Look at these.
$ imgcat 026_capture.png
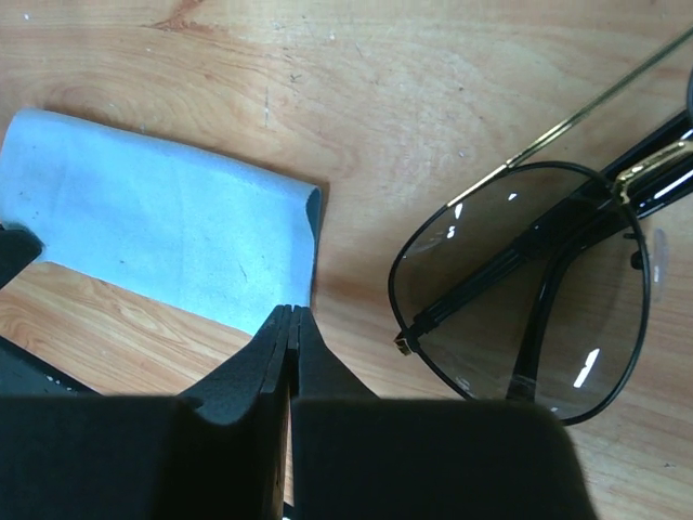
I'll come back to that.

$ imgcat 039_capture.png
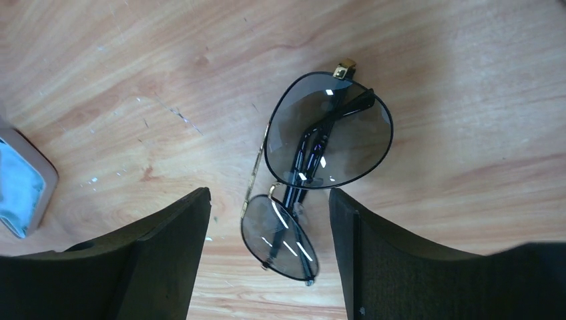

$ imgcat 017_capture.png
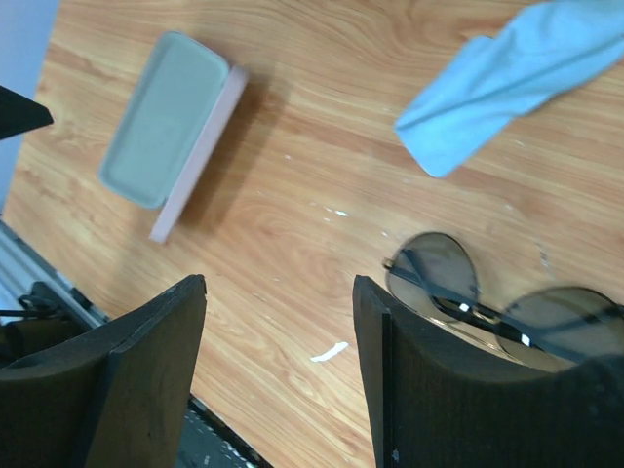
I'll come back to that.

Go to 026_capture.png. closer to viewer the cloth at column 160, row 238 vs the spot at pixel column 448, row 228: the spot at pixel column 448, row 228
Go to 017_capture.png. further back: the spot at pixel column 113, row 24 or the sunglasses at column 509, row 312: the spot at pixel column 113, row 24
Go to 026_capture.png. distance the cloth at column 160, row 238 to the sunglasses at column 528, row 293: 0.13 meters
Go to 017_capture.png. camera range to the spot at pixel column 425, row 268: 0.28 meters
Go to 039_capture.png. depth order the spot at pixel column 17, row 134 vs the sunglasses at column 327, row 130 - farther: the spot at pixel column 17, row 134
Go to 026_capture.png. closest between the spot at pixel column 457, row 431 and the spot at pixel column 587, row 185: the spot at pixel column 457, row 431
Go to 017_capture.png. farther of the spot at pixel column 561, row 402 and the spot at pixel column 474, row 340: the spot at pixel column 474, row 340
